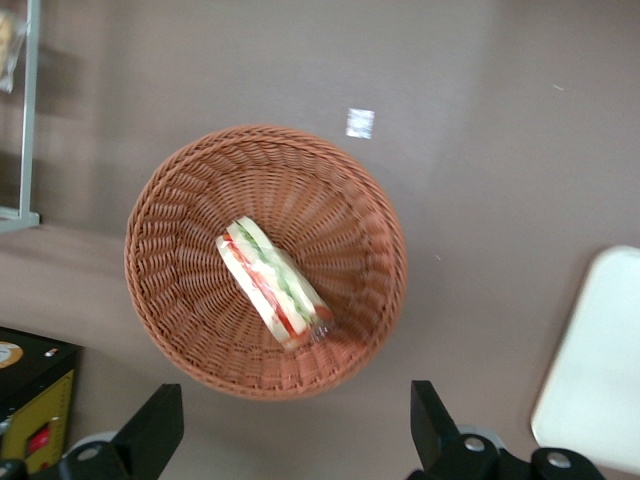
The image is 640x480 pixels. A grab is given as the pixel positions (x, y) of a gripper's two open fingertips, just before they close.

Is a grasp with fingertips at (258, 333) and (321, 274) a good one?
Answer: Yes

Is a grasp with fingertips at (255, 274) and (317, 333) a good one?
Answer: No

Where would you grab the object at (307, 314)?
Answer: [[253, 314], [302, 266]]

